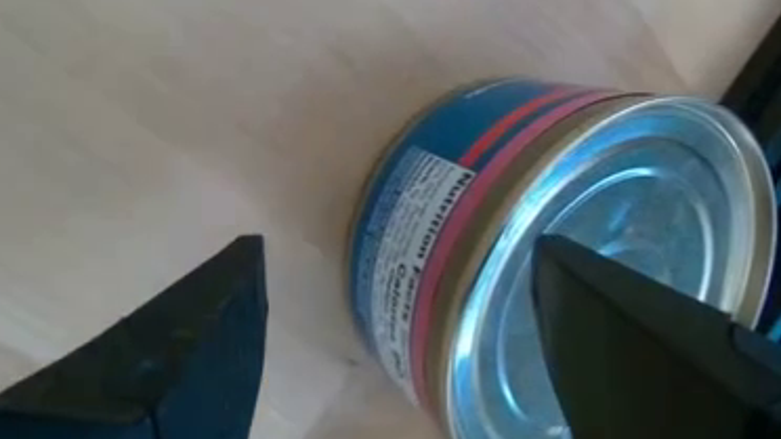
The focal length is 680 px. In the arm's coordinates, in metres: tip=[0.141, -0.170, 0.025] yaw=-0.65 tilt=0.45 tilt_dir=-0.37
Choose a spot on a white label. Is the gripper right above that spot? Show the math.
White label: at (435, 179)
Going straight down, the gripper lands at: (303, 209)
Gap right in the image ~ 0.020 m
Gap up in the image ~ 0.010 m
Image right, in the arm's axes = (cos(yaw), sin(yaw)) = (cos(-0.65), sin(-0.65)) = (0.796, -0.605)
Image up, in the arm's axes = (-sin(yaw), cos(yaw)) = (0.605, 0.796)
Move = gap right * image right + gap up * image up = 0.020 * (0.796, -0.605) + 0.010 * (0.605, 0.796) = (0.022, -0.004) m
New position = tip + move = (0.141, -0.170) + (0.022, -0.004) = (0.163, -0.174) m
Length of the move = sqrt(0.022**2 + (-0.004)**2) = 0.022 m
Lined up (within 0.02 m)? 0.022 >= 0.02, so no
